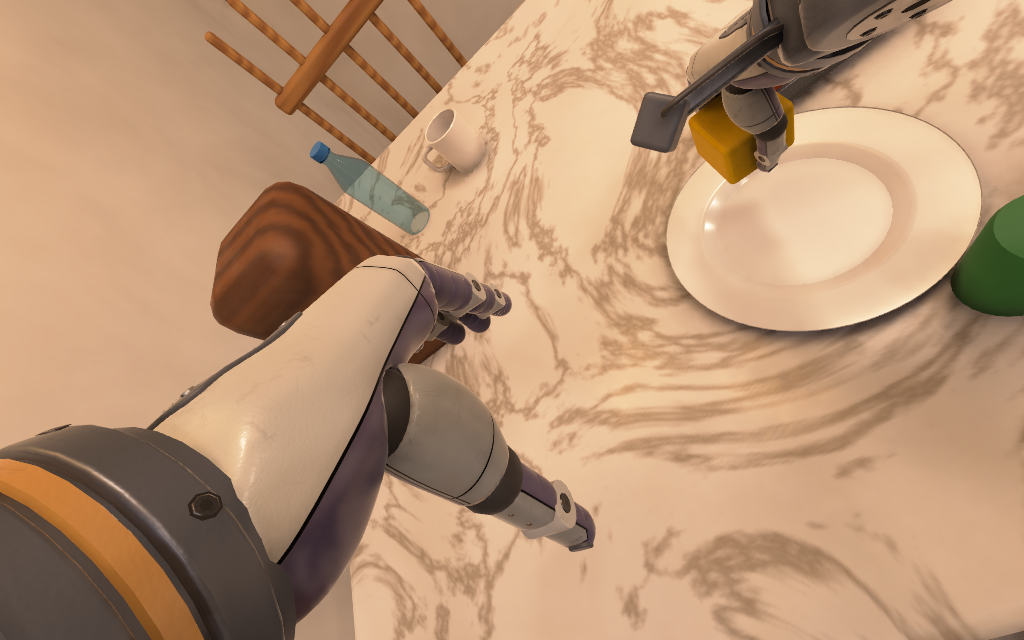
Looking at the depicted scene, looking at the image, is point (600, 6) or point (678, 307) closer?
point (678, 307)

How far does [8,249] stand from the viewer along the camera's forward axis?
2.209 ft

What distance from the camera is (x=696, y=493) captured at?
0.40m

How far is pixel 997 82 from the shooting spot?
36.8 centimetres

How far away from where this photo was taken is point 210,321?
88.7cm

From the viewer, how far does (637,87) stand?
0.62 m

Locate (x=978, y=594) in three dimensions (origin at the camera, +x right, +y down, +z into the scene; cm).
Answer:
(33.2, 19.5, 27.9)

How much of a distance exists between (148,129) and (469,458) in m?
1.48

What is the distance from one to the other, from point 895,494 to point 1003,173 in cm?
29.7

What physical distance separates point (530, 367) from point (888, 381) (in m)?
0.37

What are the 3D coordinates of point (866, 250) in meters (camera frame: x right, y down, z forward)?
(0.342, -0.067, 0.378)

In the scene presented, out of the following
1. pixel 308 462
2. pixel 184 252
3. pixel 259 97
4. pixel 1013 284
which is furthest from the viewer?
pixel 259 97

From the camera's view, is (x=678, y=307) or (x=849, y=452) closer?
(x=849, y=452)

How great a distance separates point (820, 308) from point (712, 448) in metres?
0.17

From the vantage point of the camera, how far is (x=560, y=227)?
616 millimetres

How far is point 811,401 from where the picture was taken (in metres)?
0.37

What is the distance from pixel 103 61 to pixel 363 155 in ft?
2.32

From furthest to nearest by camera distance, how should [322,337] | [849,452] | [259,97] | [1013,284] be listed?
[259,97] → [849,452] → [1013,284] → [322,337]

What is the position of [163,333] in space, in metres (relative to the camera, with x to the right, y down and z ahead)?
(-0.704, 0.027, 0.793)

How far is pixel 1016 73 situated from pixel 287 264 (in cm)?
75.4

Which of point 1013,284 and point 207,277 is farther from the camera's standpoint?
point 207,277

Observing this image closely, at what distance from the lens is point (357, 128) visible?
228.9 cm

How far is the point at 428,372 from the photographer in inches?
4.06
